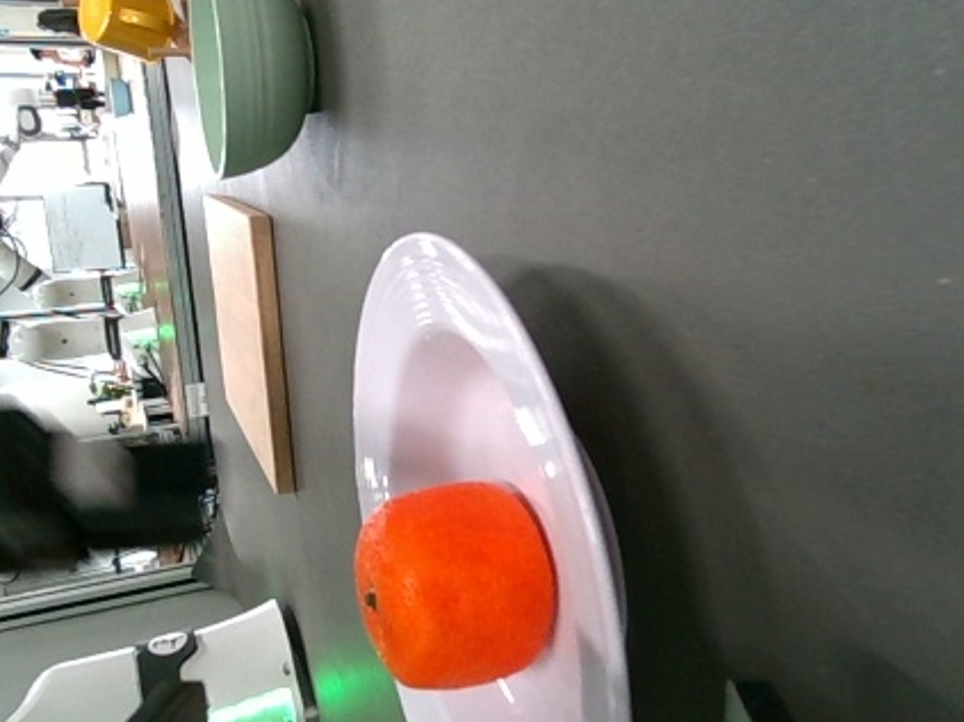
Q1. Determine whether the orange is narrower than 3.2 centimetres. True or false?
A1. False

